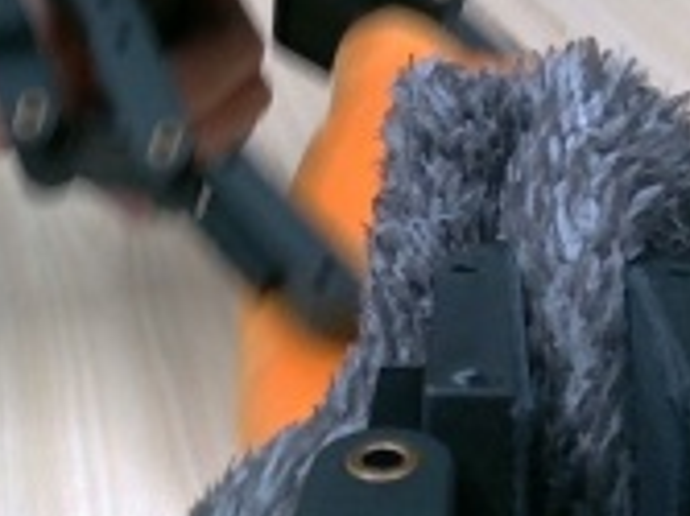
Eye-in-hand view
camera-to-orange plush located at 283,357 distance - 147 millimeters
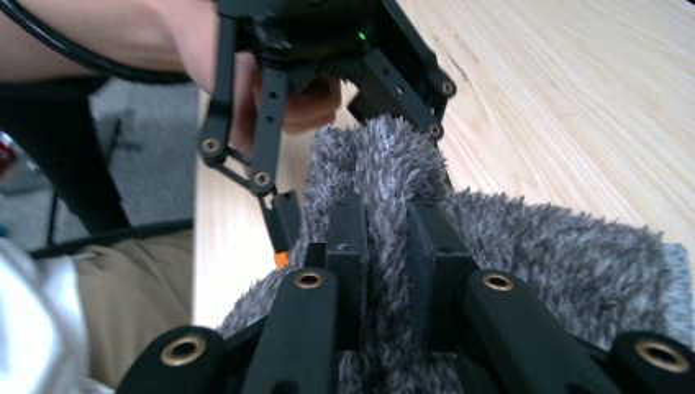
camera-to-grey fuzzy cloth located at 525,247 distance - 91 millimeters
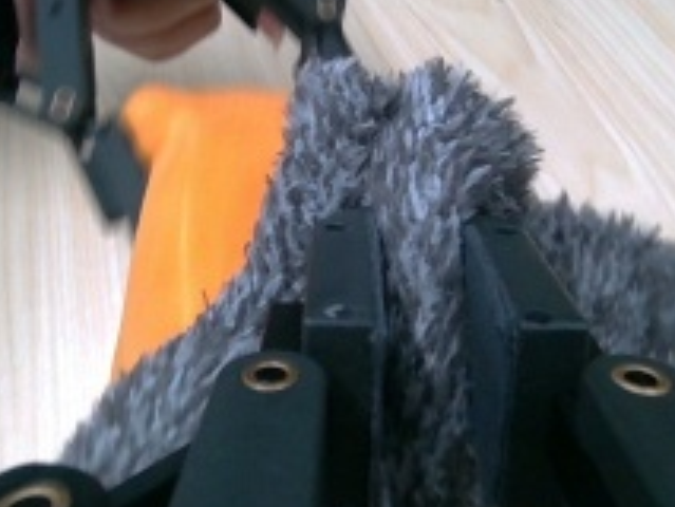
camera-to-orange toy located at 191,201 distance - 132 millimeters
